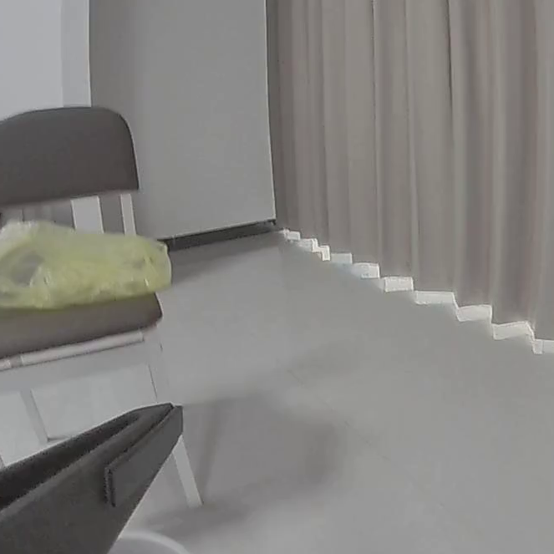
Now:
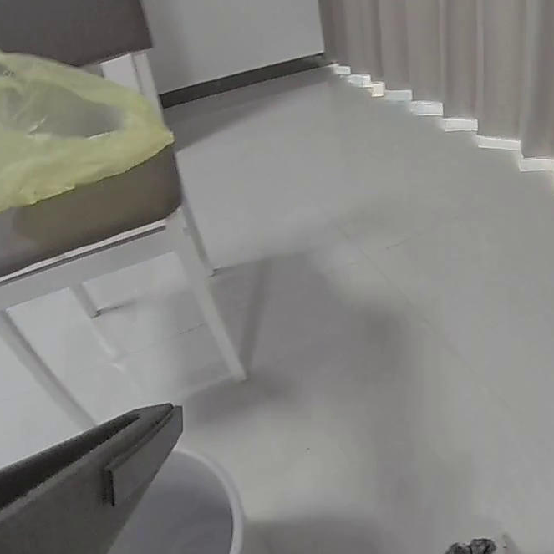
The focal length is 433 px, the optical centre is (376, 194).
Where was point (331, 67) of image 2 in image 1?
[281, 232]
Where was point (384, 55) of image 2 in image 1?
[330, 220]
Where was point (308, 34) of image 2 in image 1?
[262, 200]
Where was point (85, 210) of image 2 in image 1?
[71, 318]
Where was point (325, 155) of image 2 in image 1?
[276, 309]
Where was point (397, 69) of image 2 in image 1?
[340, 234]
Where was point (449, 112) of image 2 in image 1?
[387, 272]
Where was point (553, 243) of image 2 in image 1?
[492, 377]
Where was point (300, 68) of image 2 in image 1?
[253, 232]
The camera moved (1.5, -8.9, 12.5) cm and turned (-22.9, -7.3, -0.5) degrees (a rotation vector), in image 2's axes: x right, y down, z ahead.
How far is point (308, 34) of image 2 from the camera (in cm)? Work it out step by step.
Match in image 1: (262, 200)
Lens distortion: too large to triangulate
Estimated depth ≈ 252.1 cm
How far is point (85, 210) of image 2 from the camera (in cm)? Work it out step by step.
Match in image 1: (71, 318)
Lens distortion: too large to triangulate
Estimated depth ≈ 57.1 cm
